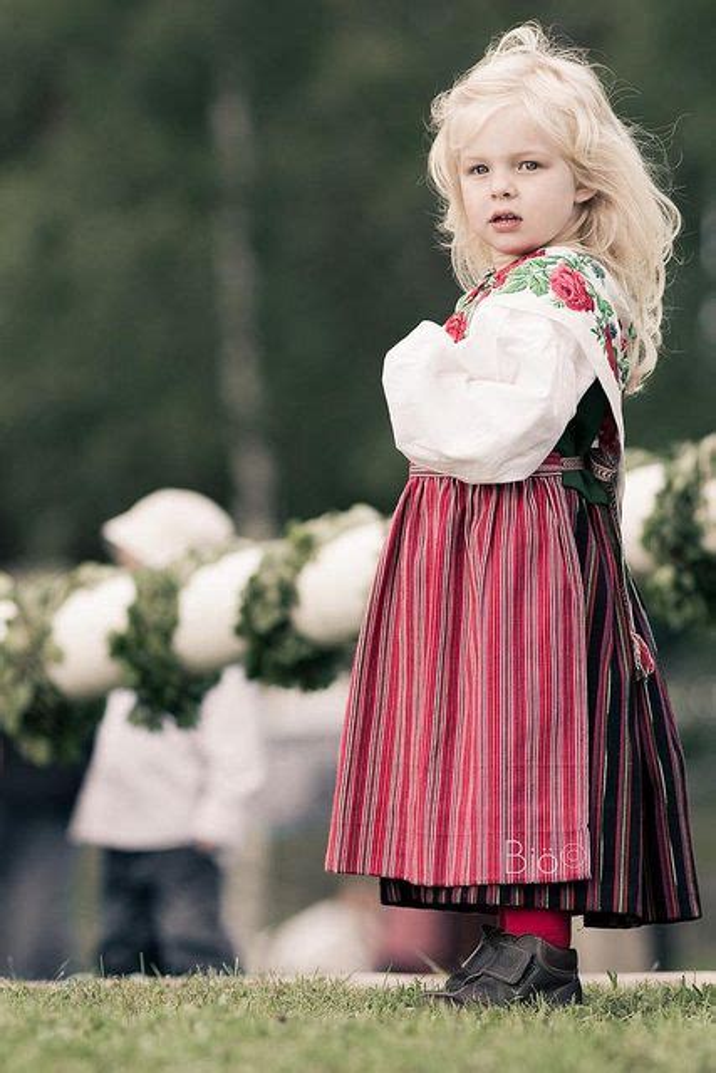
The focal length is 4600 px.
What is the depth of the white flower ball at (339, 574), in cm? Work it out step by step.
Opposite edges: (360, 524), (328, 646)
Physical size: about 34.4 cm
Size in pixels = sqrt((360 - 328)^2 + (646 - 524)^2) = 126 px
Distance = focal length * physical size / size in pixels = 4600 * 34.4 / 126 = 1255.9 cm
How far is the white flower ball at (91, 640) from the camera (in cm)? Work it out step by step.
Opposite edges: (111, 573), (89, 698)
Physical size: about 36.6 cm
Size in pixels = sqrt((111 - 89)^2 + (698 - 573)^2) = 127 px
Distance = focal length * physical size / size in pixels = 4600 * 36.6 / 127 = 1325.7 cm
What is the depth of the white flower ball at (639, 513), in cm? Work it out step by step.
Opposite edges: (652, 462), (634, 571)
Physical size: about 29.0 cm
Size in pixels = sqrt((652 - 634)^2 + (571 - 462)^2) = 110 px
Distance = focal length * physical size / size in pixels = 4600 * 29.0 / 110 = 1212.7 cm
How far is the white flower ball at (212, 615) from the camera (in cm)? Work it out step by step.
Opposite edges: (229, 552), (205, 672)
Physical size: about 34.1 cm
Size in pixels = sqrt((229 - 205)^2 + (672 - 552)^2) = 122 px
Distance = focal length * physical size / size in pixels = 4600 * 34.1 / 122 = 1285.7 cm
